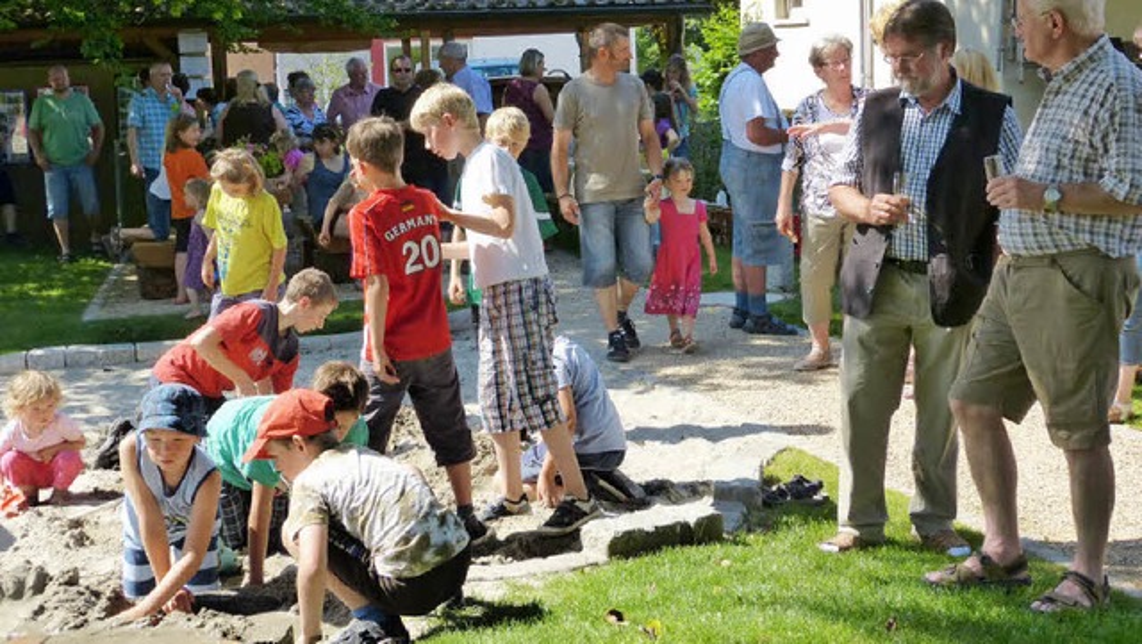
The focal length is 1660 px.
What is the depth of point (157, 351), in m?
12.184
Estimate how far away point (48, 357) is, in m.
12.070
